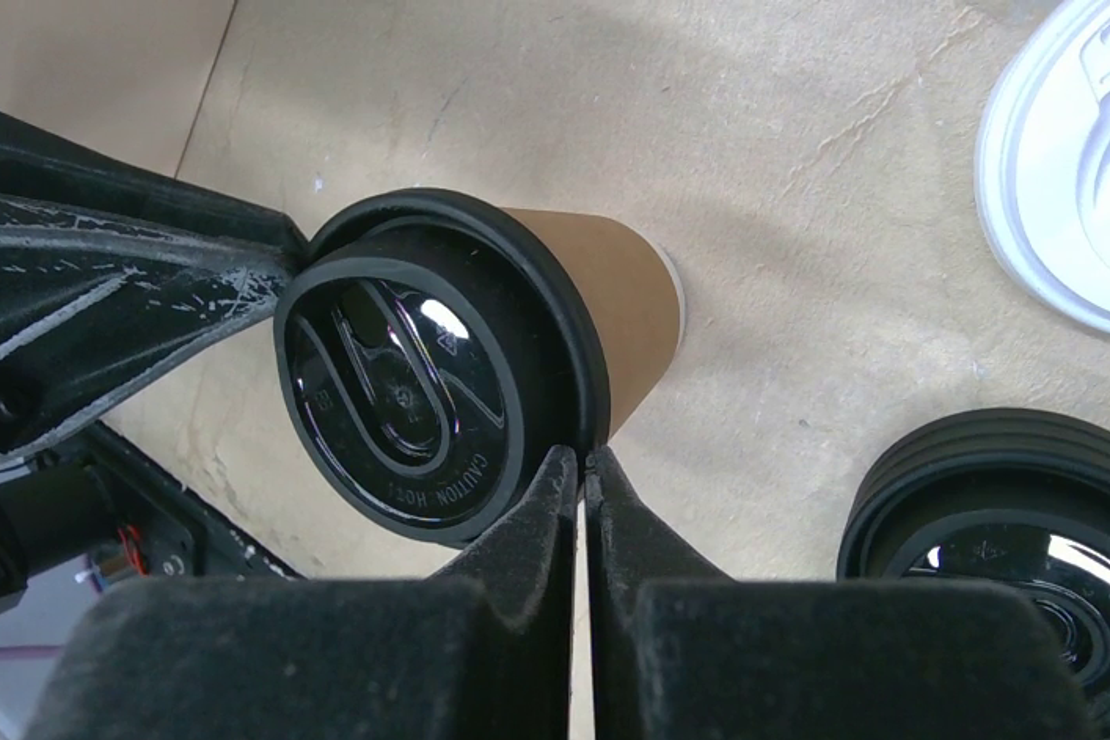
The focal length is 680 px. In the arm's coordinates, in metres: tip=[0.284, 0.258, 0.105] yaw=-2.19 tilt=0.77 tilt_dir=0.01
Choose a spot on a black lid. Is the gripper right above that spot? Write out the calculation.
Black lid: at (430, 377)
Going straight down, the gripper lands at: (727, 361)
Error right in the image ≈ -0.027 m
Error up in the image ≈ 0.019 m (measured in the arm's xy plane; from this camera angle, the point appears below the landing spot)
Image right, in the arm's axes = (cos(yaw), sin(yaw)) = (cos(-2.19), sin(-2.19)) = (-0.580, -0.814)
Image up, in the arm's axes = (-sin(yaw), cos(yaw)) = (0.814, -0.580)
Move = error right · image right + error up · image up = -0.027 · (-0.580, -0.814) + 0.019 · (0.814, -0.580) = (0.031, 0.011) m
Goal = tip + move = (0.284, 0.258) + (0.031, 0.011) = (0.315, 0.269) m
Distance to move = √(0.031² + 0.011²) = 0.033 m
Lined up (within 0.02 m)? 0.033 ≥ 0.02, so no
